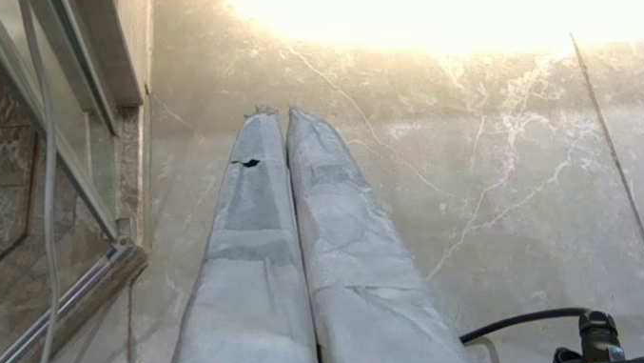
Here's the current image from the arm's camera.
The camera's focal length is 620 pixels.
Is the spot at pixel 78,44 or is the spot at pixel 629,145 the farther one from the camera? the spot at pixel 629,145
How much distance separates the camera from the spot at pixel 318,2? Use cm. 79.8 centimeters
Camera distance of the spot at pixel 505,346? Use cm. 66.2 centimeters
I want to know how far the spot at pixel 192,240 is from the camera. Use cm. 63.8 centimeters
